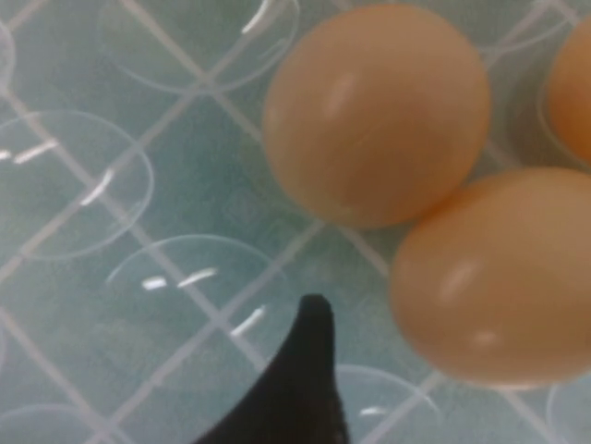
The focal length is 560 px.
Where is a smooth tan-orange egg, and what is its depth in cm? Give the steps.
Pixel: (379, 104)
Edges: (293, 199), (459, 33)
Span in the image = √((459 − 293)² + (199 − 33)²) = 235 px
Actual span ≈ 4.5 cm
Distance from the camera = focal length × actual span ÷ span in the image = 560 × 4.5 ÷ 235 = 10.7 cm
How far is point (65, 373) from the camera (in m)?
0.142
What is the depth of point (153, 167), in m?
0.143
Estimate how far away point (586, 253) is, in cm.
9.9
